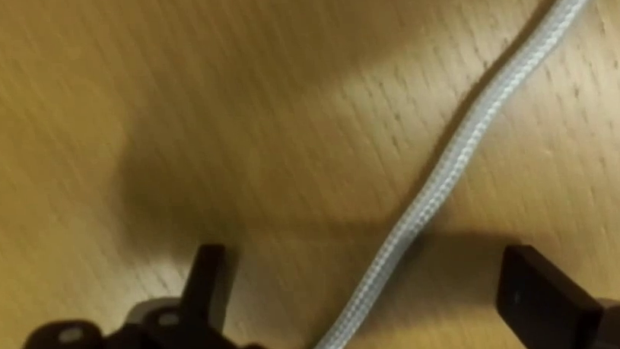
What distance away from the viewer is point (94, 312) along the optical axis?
0.16m

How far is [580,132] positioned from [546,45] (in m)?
0.03

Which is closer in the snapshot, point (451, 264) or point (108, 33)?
point (108, 33)

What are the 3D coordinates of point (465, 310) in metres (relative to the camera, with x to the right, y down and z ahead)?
(0.046, 0.040, 0.168)

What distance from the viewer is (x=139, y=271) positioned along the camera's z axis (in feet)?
0.51

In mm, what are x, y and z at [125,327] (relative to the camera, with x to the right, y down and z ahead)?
(-40, 33, 117)

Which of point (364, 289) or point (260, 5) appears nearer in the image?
point (260, 5)

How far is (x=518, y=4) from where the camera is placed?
14.6cm

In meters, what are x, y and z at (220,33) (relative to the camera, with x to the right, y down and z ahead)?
(-0.023, -0.036, 0.141)

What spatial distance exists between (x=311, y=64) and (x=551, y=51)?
61 millimetres

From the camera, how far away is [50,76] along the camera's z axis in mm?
140

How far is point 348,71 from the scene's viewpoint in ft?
0.48

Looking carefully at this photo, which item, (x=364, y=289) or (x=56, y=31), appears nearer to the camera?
(x=56, y=31)

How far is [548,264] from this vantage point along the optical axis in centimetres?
15.1

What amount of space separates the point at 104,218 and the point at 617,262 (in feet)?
0.48

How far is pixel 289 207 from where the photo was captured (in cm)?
15.5

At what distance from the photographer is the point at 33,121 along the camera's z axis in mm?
142

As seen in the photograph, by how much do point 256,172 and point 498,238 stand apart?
7.1 centimetres

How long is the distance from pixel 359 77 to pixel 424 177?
1.30 inches

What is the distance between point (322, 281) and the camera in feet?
0.53

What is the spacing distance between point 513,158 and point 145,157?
0.10 meters
